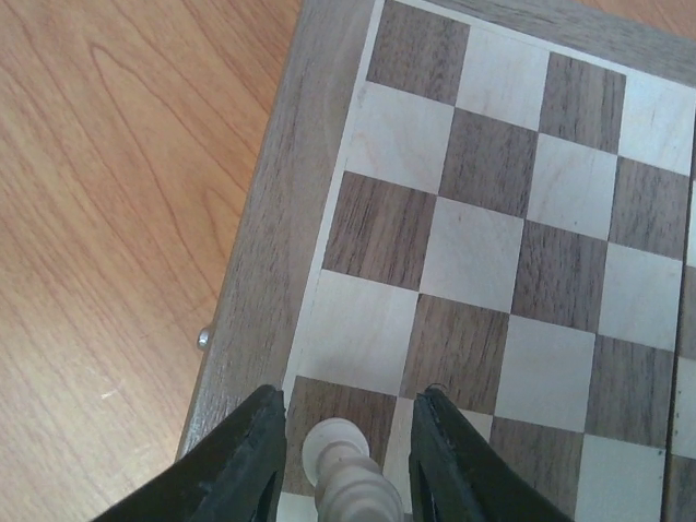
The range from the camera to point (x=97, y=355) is 134 millimeters.
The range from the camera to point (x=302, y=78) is 131 millimeters.
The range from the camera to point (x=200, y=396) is 115 millimeters.
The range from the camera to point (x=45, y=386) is 131 millimeters.
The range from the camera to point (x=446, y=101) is 138 millimeters.
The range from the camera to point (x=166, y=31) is 152 millimeters.
